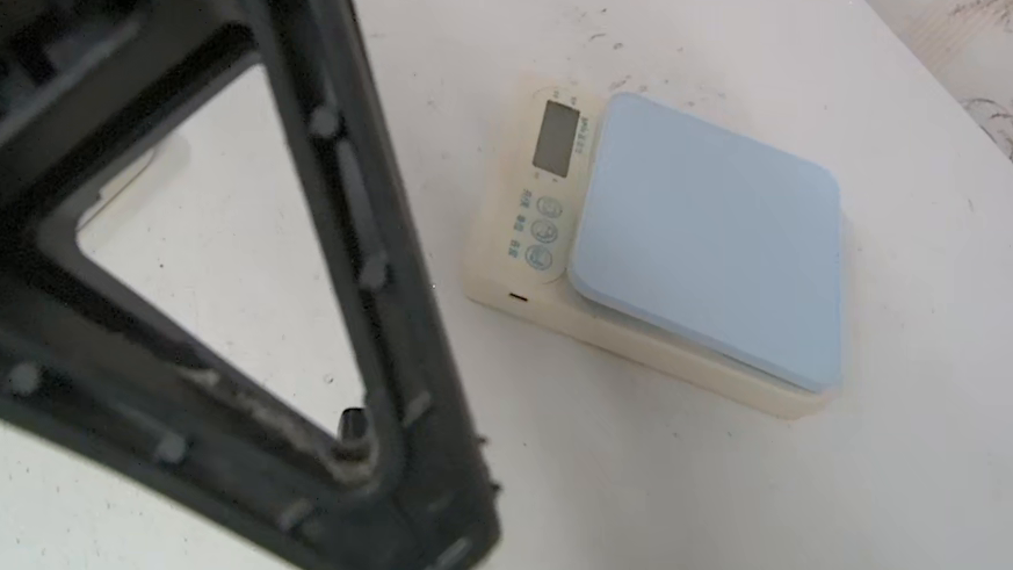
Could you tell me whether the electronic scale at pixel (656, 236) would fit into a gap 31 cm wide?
yes

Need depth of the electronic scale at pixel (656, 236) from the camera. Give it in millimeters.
approx. 362 mm

